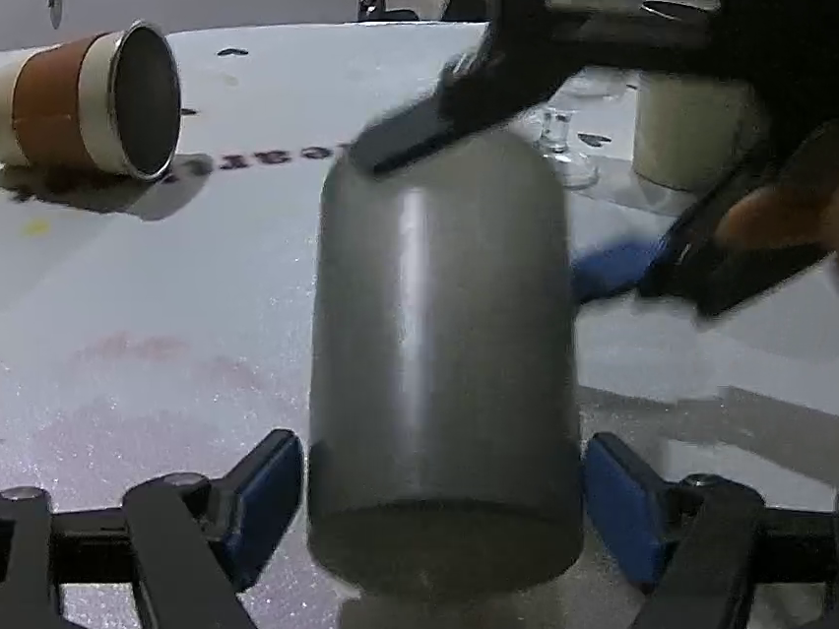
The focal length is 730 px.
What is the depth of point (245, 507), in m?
0.103
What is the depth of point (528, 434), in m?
0.121
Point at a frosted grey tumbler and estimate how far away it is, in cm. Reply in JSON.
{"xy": [447, 443], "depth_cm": 11.7}
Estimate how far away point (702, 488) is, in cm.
9.6
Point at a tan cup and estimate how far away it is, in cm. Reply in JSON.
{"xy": [97, 100], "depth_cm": 31.4}
